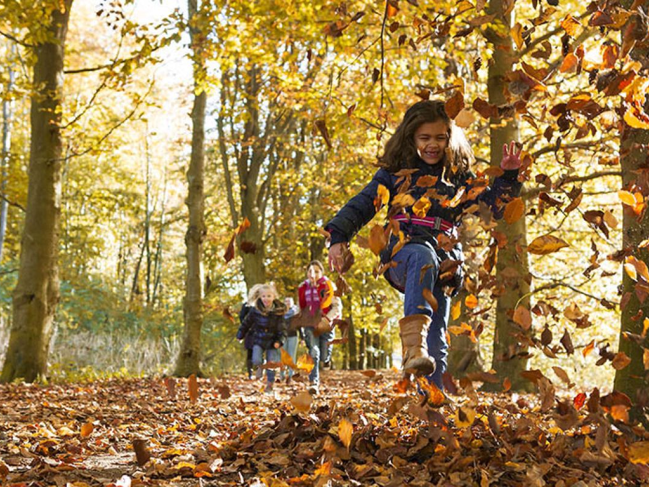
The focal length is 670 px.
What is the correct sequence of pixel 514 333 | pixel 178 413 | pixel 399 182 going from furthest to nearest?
pixel 178 413 > pixel 399 182 > pixel 514 333

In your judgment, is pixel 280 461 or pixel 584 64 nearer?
pixel 584 64

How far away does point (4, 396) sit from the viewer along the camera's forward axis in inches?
265

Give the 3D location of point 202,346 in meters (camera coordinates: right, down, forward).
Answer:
(-4.01, 3.39, 22.08)

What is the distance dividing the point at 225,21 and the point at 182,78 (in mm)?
12766

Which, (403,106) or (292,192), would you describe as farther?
(292,192)

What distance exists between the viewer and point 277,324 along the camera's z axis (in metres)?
9.92

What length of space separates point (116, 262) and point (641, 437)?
2984cm

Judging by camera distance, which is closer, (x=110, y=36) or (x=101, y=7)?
(x=101, y=7)

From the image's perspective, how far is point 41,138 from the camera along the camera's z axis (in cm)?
873

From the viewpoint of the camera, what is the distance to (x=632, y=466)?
2.40 metres

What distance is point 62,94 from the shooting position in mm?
8882

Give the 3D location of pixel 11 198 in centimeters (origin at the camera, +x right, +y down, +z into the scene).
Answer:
(-770, -112, 1668)

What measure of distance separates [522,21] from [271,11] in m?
5.30

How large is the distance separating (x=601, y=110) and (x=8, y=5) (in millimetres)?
7220

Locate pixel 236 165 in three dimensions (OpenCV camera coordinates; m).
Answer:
(-2.24, -1.99, 17.20)

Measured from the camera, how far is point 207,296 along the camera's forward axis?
2367cm

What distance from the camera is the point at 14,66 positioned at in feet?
47.3

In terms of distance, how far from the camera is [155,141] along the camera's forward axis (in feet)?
86.1

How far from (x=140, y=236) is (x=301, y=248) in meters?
9.61

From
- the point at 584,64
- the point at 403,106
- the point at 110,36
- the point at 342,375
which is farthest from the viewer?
the point at 110,36

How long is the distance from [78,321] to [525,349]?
15482 mm

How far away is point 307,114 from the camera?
46.3ft
